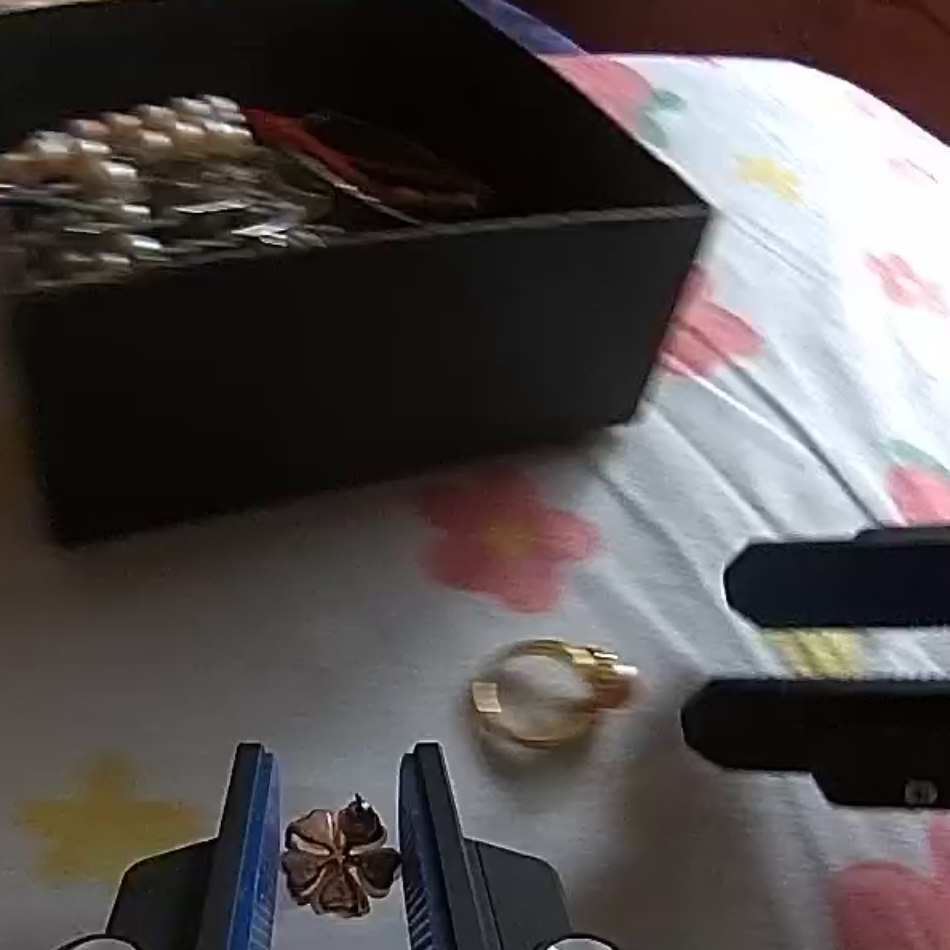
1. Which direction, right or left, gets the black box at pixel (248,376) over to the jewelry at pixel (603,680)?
Right.
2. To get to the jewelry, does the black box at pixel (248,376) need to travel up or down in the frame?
Down.
